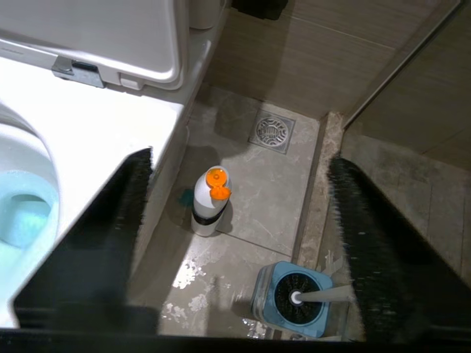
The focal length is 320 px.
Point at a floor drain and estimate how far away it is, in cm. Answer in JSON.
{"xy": [272, 131], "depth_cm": 81.5}
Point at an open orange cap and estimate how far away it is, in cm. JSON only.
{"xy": [217, 177], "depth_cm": 47.4}
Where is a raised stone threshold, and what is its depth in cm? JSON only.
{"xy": [312, 206], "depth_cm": 70.2}
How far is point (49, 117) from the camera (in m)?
0.327
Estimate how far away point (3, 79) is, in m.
0.337
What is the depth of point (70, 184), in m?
0.307
